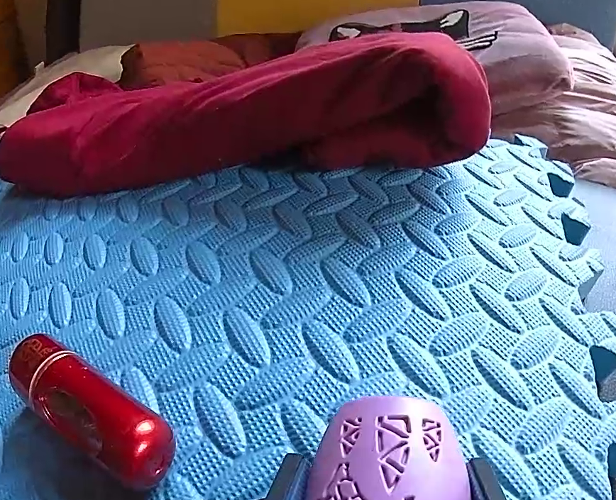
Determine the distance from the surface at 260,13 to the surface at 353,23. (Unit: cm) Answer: Approximately 22.4 centimetres
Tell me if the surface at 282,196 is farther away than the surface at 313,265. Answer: Yes
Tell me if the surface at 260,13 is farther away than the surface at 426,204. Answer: Yes
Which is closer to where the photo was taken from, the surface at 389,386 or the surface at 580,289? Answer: The surface at 389,386
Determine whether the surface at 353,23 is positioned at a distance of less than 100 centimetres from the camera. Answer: Yes
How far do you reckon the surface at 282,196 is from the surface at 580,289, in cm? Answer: Approximately 15.1 centimetres
